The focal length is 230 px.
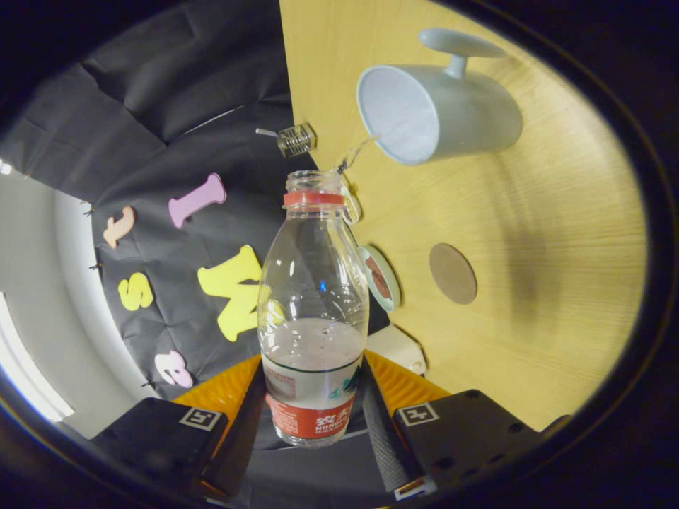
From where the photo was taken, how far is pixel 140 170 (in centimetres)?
66.5

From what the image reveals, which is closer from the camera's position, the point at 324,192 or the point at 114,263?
the point at 324,192

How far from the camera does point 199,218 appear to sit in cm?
73.9

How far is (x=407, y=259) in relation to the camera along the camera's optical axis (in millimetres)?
416

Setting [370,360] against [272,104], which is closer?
[370,360]

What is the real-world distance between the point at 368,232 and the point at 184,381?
1.03m

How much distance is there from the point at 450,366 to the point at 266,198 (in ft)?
2.73

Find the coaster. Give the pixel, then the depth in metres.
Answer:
(453, 273), 0.298 metres

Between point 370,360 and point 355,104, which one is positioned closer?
point 370,360

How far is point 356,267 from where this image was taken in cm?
11.1

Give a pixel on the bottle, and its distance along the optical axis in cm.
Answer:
[312,311], 9.8 cm

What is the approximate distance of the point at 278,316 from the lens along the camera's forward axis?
99mm

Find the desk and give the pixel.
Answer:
(556, 283)

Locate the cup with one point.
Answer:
(436, 113)

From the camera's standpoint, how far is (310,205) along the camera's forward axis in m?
0.10

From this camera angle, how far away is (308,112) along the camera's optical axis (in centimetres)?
46.1

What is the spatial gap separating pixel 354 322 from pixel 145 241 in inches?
40.70

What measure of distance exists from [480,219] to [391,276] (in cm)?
32.6

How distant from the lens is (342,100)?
0.30 m

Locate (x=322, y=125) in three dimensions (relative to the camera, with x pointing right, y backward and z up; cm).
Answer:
(-2.8, -44.1, 33.9)

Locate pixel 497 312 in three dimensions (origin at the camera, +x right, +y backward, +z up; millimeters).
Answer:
(203, -225, -81)
